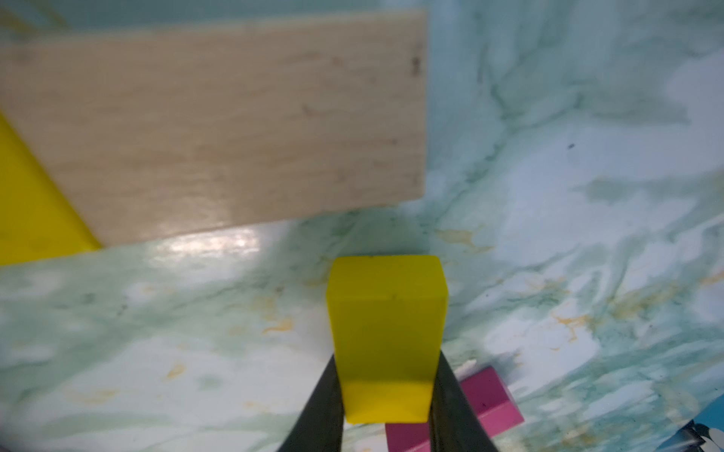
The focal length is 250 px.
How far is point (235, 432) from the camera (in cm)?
11.0
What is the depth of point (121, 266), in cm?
6.3
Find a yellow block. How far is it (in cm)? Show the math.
Location: (385, 292)
Endpoints: (333, 339), (441, 338)
Span in the image = √((441 − 333)² + (339 − 338)²) = 108 px
Actual span ≈ 2.9 cm
Depth = focal length × actual span / span in the image = 250 × 2.9 / 108 = 6.7 cm
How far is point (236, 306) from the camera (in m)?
0.076
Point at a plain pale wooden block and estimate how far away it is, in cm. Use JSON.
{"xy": [184, 129], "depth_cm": 4.0}
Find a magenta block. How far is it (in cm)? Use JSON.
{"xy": [483, 387], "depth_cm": 11.5}
